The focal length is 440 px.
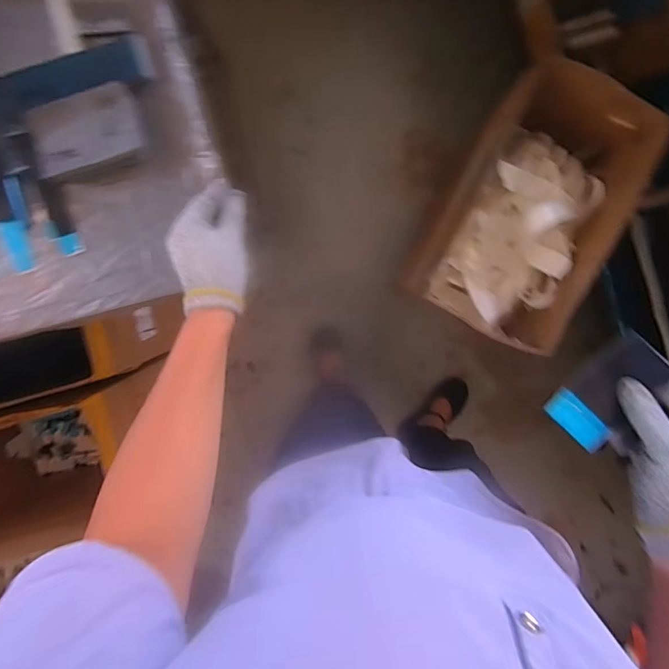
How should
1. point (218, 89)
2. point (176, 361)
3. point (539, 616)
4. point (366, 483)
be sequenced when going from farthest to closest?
point (218, 89), point (366, 483), point (176, 361), point (539, 616)

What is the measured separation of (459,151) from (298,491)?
1050mm

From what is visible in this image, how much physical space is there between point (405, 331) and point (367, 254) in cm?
27.1

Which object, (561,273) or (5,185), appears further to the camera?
(561,273)

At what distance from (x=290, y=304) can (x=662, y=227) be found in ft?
3.48

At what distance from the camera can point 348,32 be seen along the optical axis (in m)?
1.32

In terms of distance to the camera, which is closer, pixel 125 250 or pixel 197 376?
pixel 197 376

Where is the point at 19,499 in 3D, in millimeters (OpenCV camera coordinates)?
(-833, 424, 1205)

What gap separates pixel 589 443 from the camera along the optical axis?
384mm

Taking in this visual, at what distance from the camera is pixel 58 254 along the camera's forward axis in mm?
559

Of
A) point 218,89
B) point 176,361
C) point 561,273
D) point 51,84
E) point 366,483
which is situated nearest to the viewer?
point 176,361

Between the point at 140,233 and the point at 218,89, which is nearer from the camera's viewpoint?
the point at 140,233

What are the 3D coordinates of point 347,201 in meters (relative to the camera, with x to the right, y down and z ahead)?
(0.040, -0.415, 1.307)

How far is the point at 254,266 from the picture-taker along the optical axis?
1.32 meters

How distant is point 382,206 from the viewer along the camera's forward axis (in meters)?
1.31

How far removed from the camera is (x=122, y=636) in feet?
0.80

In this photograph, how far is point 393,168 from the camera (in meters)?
1.26

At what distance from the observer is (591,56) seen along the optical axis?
42.70 inches

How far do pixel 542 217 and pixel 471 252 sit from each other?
0.16 meters

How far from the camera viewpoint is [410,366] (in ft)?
4.57

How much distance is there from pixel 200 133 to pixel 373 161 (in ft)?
2.68

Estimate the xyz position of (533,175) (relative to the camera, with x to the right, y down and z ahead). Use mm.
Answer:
(411, -334, 879)

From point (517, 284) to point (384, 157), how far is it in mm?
571
